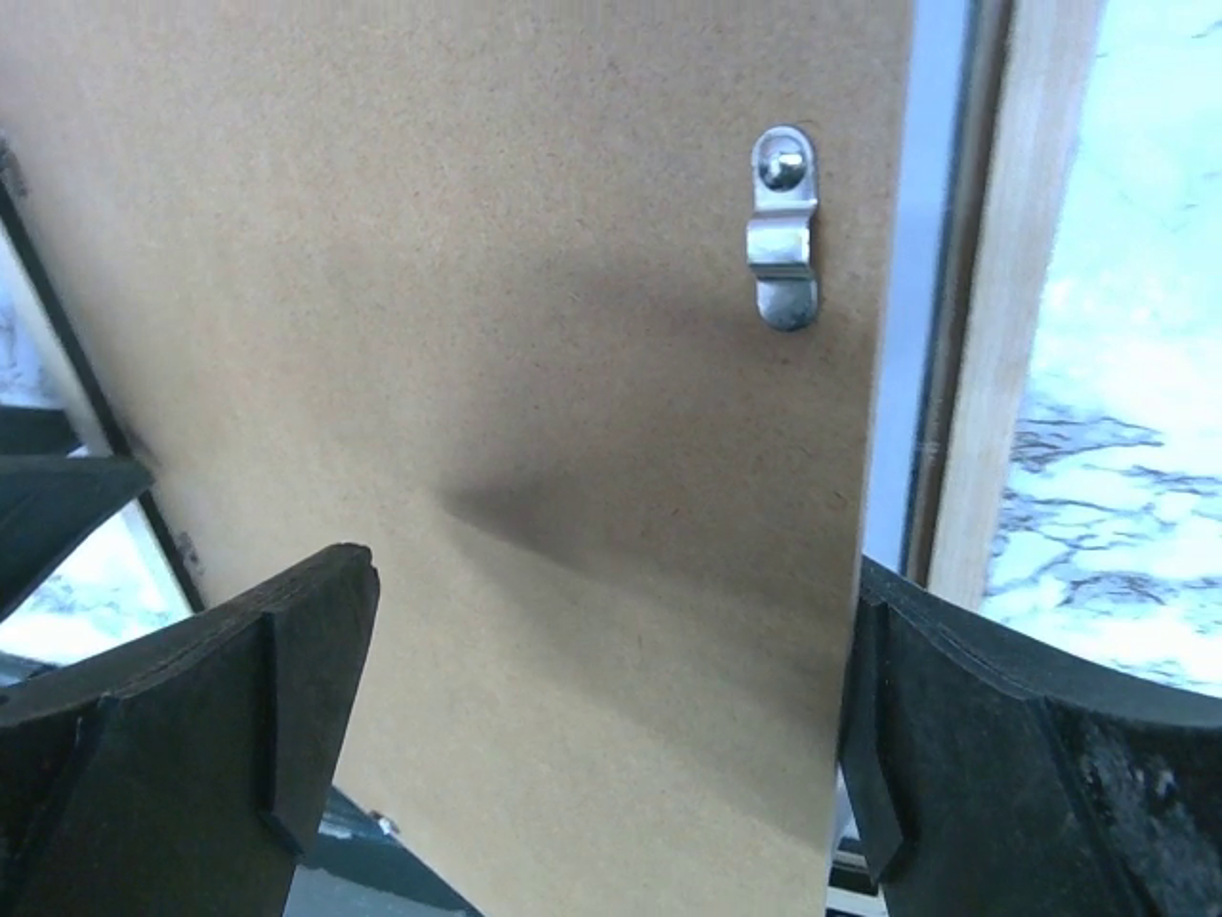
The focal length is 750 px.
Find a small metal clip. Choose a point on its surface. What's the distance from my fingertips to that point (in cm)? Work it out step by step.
Where the fingertips would meet: pixel (585, 562), depth ≈ 14.9 cm
Small metal clip: pixel (783, 157), depth ≈ 9.5 cm
Forward = object depth − fingertip depth = 9.5 − 14.9 = -5.4 cm
Right of the fingertips ≈ 2.7 cm
Down from the fingertips ≈ -5.8 cm
Total distance = √(forward² + right² + down²) = √((-5.4)² + 2.7² + (-5.8)²) = 8.4 cm
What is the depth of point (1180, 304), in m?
0.176
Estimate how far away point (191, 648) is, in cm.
9.1
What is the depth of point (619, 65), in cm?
10.2
